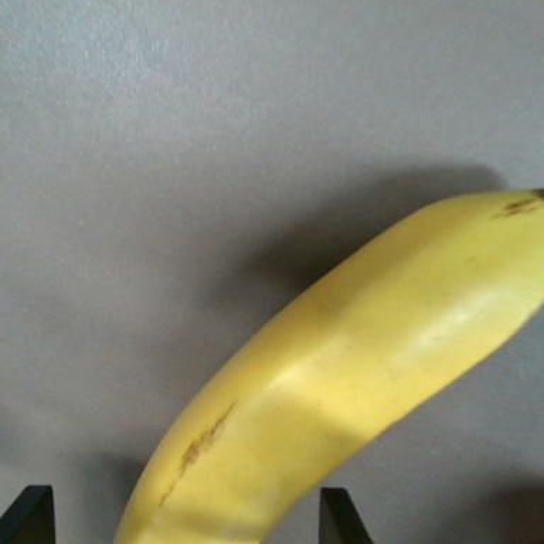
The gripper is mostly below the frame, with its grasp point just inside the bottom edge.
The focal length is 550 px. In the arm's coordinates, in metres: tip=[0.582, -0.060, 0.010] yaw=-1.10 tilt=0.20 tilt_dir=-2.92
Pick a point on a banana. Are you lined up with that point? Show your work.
Banana: at (329, 412)
Spot straight below the gripper: (185, 525)
Error right in the picture ≈ 0.037 m
Error up in the picture ≈ 0.050 m
Picture right, in the arm's axes = (cos(yaw), sin(yaw)) = (cos(-1.10), sin(-1.10)) = (0.454, -0.891)
Picture up, in the arm's axes = (-sin(yaw), cos(yaw)) = (0.891, 0.454)
Move = error right * picture right + error up * picture up = 0.037 * (0.454, -0.891) + 0.050 * (0.891, 0.454) = (0.061, -0.010) m
New position = tip + move = (0.582, -0.060) + (0.061, -0.010) = (0.643, -0.070) m
Distance to move = sqrt(0.061^2 + (-0.010)^2) = 0.062 m
Lined up (within 0.02 m)? 0.062 >= 0.02, so no
